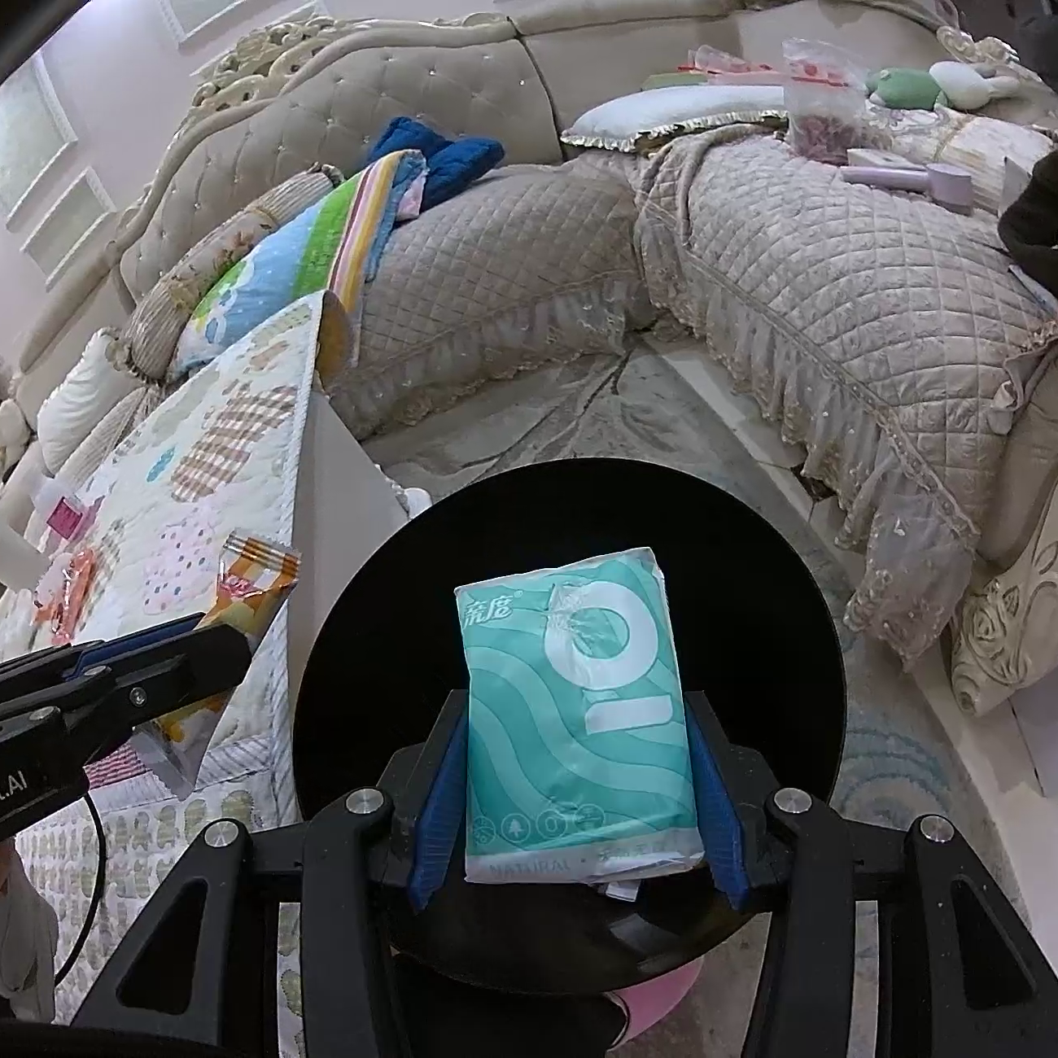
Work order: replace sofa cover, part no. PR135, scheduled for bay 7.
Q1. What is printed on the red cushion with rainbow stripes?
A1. The cushion with rainbow stripes is mostly light blue, not red, and has colourful stripes and cartoon-like patterns.

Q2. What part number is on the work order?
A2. The part number on the work order is PR135.

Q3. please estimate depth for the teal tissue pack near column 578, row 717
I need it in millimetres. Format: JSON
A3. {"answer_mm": 100}

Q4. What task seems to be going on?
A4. Tidying up by putting items into a black bin

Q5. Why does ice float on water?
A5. Ice floats because water expands as it freezes, making ice less dense than liquid water.

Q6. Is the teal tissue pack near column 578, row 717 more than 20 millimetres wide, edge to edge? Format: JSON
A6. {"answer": true}

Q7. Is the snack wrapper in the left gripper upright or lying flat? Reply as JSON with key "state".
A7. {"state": "upright"}

